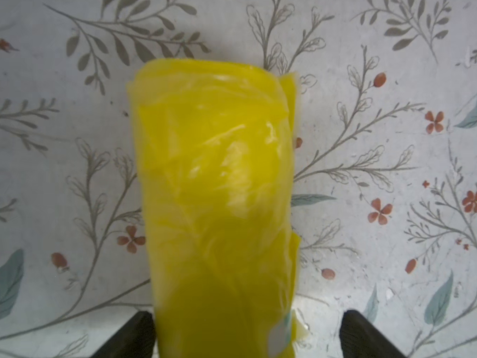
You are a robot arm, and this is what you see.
**how much to move the arm left or right and up or down so it lines up with the yellow trash-bag roll
(Unit: mm) Leave out the unit. Count right and down as positive.**
-5, -50

